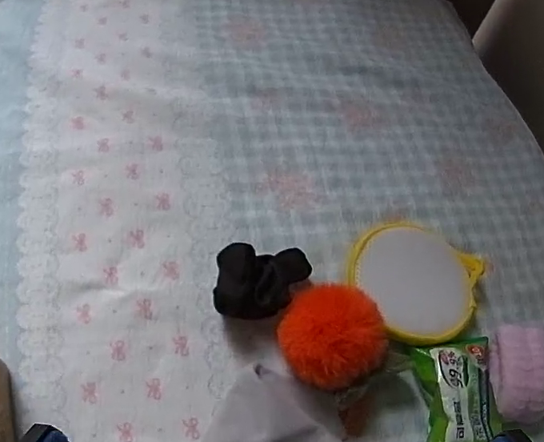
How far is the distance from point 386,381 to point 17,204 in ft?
1.118

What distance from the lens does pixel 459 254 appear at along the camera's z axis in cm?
40.5

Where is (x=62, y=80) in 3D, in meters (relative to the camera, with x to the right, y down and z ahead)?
(-0.211, -0.148, 0.456)

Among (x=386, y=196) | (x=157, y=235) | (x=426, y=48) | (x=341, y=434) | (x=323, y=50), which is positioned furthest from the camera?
(x=426, y=48)

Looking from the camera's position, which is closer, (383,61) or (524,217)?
(524,217)

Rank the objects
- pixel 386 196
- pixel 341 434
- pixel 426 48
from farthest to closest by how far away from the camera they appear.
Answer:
pixel 426 48 > pixel 386 196 > pixel 341 434

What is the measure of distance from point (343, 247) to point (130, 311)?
180mm

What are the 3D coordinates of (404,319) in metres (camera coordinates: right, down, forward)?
(0.102, 0.074, 0.365)

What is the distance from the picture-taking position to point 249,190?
0.427 meters

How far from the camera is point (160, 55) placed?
19.15 inches

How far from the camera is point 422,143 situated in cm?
48.1

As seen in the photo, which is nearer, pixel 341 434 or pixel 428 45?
pixel 341 434

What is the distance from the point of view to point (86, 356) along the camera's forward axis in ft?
1.110

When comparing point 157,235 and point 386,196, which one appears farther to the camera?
point 386,196

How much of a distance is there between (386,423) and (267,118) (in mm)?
293

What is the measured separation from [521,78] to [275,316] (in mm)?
636

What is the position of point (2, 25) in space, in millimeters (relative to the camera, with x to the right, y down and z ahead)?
(-314, -241, 487)

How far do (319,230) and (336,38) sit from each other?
25.8 cm

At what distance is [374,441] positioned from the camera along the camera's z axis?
0.335m

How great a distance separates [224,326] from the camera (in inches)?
14.37

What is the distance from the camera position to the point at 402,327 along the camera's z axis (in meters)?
0.361

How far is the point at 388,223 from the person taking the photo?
42.7 cm

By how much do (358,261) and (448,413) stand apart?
139 mm
